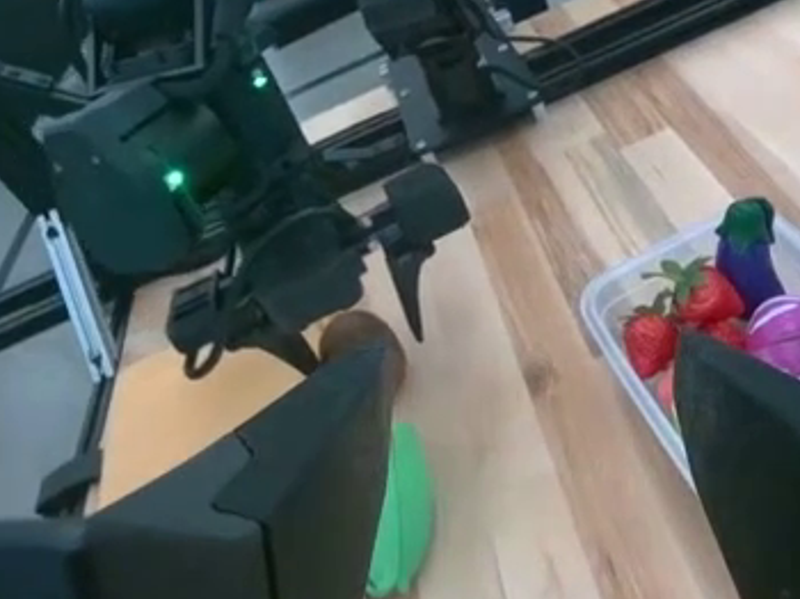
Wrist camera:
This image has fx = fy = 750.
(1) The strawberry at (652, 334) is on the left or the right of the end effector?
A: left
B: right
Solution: B
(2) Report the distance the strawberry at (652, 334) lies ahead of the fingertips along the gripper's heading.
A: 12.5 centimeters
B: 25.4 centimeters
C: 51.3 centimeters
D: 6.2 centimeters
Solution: B
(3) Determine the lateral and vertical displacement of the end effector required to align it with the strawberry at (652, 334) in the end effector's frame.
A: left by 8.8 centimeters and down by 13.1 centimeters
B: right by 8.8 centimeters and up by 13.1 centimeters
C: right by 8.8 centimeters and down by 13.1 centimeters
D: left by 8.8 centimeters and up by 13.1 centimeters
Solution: C
